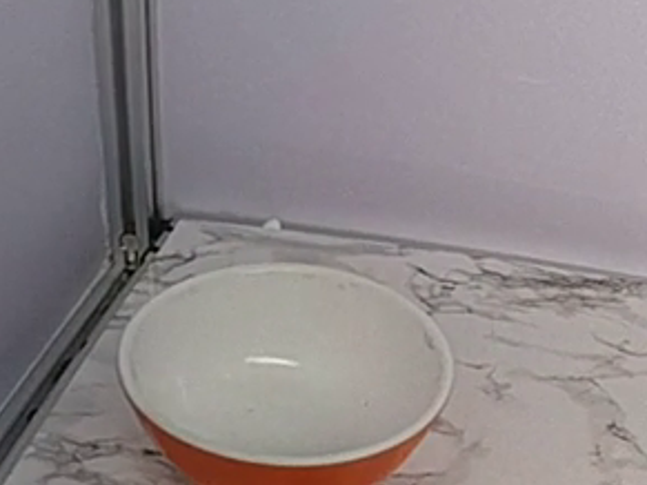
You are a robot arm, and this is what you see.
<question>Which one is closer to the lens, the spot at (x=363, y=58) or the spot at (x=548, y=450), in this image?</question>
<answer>the spot at (x=548, y=450)</answer>
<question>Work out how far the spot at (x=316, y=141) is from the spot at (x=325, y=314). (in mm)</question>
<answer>roughly 203 millimetres</answer>
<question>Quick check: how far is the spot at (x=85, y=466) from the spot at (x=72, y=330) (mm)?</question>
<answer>roughly 162 millimetres</answer>
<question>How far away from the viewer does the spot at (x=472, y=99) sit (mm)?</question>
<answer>roughly 457 millimetres</answer>
